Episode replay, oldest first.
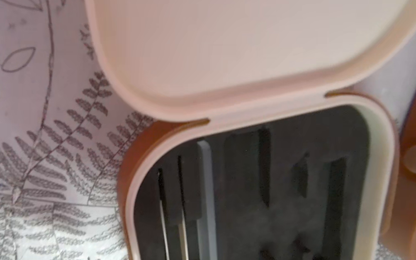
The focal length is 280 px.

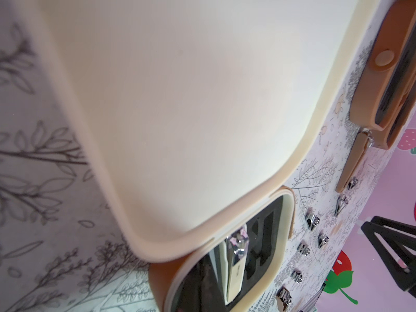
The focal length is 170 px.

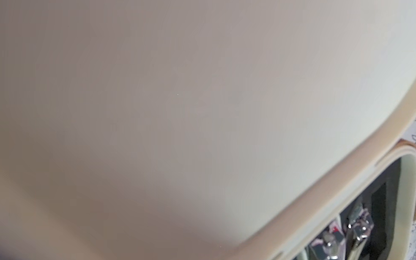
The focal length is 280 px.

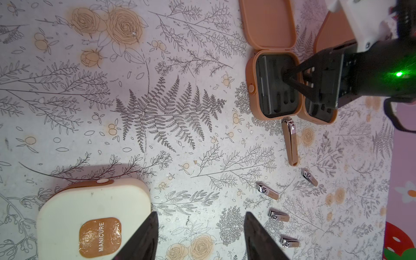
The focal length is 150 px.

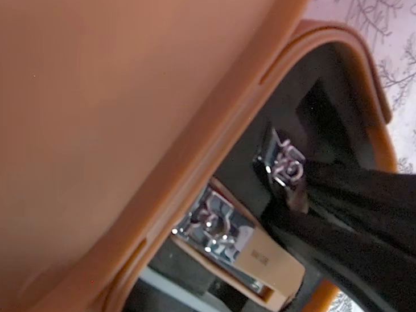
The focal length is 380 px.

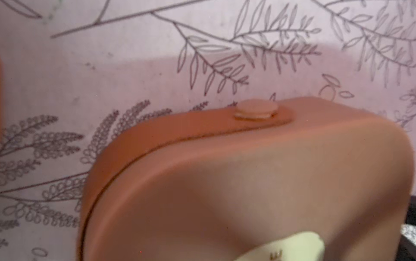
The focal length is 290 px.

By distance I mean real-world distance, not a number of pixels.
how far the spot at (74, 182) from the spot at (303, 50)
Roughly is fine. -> Around 80 mm, point to point.
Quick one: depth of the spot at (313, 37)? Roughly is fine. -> Looks like 95 mm.
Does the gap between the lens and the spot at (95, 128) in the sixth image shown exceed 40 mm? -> Yes.
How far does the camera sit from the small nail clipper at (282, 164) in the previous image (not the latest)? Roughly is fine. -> Somewhere near 126 mm.
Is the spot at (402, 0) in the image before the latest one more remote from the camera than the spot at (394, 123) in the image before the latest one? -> No.
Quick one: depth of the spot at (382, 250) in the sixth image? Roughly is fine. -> Estimated at 110 mm.
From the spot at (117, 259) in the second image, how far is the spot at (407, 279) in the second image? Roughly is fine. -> Just about 348 mm.
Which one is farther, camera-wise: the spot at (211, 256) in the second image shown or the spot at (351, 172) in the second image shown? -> The spot at (351, 172) in the second image shown is farther.
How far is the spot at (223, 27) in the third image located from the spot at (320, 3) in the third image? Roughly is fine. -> Best guess: 19 mm.
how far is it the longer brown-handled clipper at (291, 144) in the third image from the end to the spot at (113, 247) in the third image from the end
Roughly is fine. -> That's roughly 301 mm.
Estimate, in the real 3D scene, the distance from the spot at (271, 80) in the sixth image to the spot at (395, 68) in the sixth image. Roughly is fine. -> It comes to 57 mm.
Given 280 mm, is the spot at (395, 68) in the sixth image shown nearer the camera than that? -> Yes.
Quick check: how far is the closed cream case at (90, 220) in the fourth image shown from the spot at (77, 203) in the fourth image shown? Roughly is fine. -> approx 22 mm
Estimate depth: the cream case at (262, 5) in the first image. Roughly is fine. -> Around 89 mm.
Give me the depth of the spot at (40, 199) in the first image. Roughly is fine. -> Maybe 92 mm.
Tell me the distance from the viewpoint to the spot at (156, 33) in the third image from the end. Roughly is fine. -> About 192 mm from the camera.
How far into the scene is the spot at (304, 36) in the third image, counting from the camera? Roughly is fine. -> Approximately 50 mm.
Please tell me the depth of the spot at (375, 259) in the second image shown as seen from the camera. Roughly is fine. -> I'd say 534 mm.
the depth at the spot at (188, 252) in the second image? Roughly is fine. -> 80 mm.
